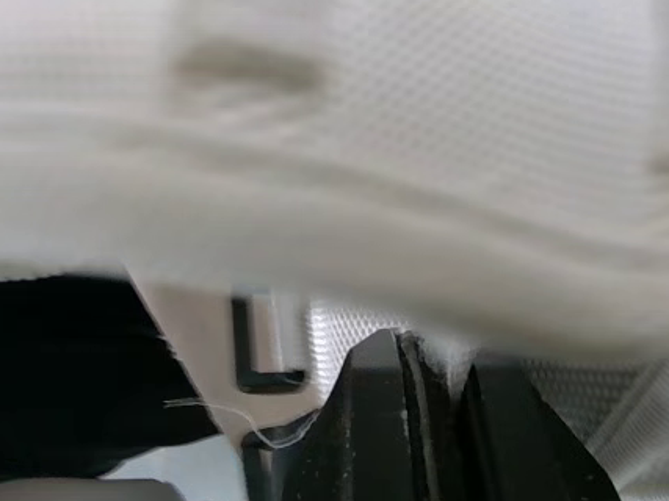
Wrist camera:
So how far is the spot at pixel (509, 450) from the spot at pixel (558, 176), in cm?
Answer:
2.9
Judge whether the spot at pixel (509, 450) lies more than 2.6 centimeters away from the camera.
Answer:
Yes
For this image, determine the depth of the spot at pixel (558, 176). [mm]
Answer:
60
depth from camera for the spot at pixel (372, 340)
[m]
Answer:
0.083
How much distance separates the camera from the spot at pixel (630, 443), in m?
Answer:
0.077
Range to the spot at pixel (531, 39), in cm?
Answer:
6.1
